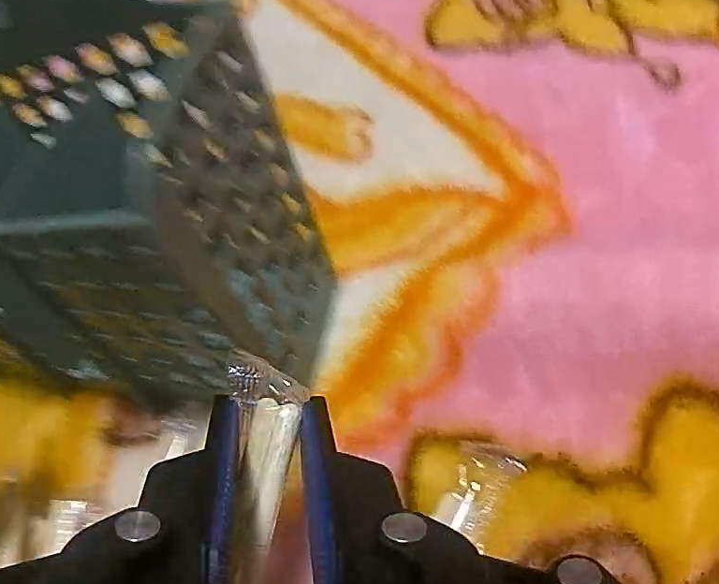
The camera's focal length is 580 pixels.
**From where this photo was taken, how far away is pixel column 403, row 460 in millimeters? Roughly is fine. Return JSON.**
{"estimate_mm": 176}

**From where this photo was taken, how far away is pixel column 600, row 30 in millimeters? Roughly is fine. Return JSON.**
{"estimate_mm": 282}

**From where this photo was taken, how far away is pixel column 330, row 263 in millimeters? Roughly is fine. Return JSON.**
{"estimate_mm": 217}

**From where this photo was taken, how far away is pixel column 126, row 2 in millimeters? Roughly is fine. Return JSON.**
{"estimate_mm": 141}

**From where this photo was taken, how far away is pixel column 388, row 582 in millimeters? Roughly is fine. Return JSON.**
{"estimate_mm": 72}

